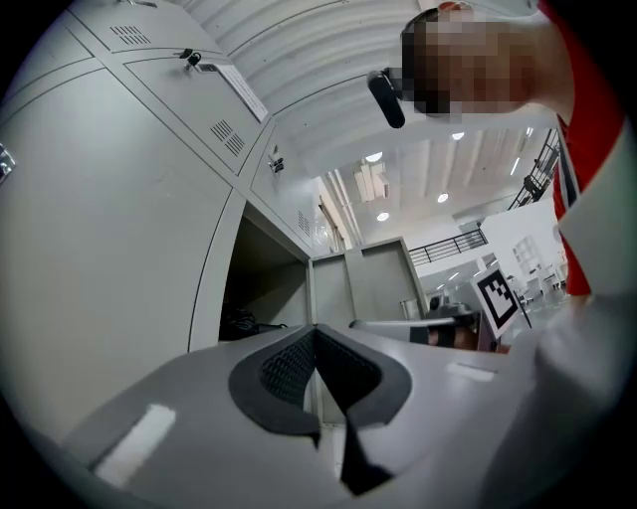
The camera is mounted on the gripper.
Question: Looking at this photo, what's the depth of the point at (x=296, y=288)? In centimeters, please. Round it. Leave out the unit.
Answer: 44

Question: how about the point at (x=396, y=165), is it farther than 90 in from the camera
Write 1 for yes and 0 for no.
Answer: 1

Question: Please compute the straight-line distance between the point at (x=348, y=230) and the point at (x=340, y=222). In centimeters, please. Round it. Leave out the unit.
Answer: 65

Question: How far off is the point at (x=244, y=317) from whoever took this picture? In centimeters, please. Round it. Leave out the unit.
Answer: 28

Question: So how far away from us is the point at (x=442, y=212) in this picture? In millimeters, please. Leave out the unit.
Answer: 5265

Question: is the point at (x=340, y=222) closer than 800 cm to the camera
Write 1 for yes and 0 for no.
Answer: 1

